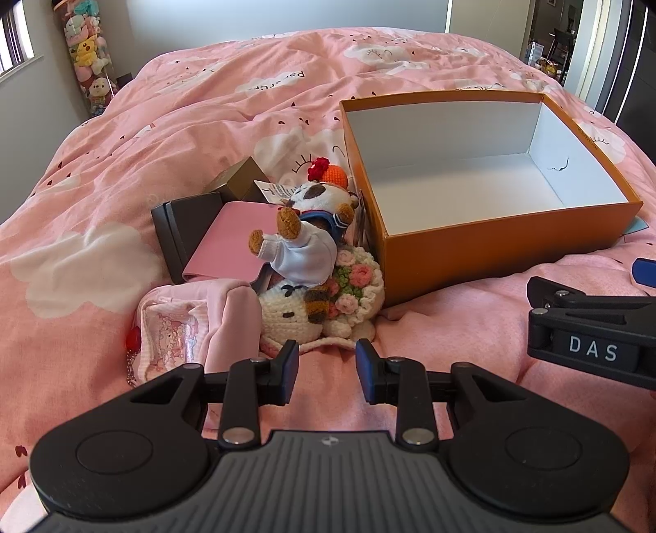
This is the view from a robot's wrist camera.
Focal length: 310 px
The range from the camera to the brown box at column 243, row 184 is 32.0 cm.
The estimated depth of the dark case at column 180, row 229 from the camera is 25.4 cm.
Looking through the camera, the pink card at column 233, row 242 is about 26.9 cm away.
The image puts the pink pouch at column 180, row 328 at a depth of 19.0 cm.
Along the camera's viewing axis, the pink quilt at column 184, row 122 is 40.0 cm out.
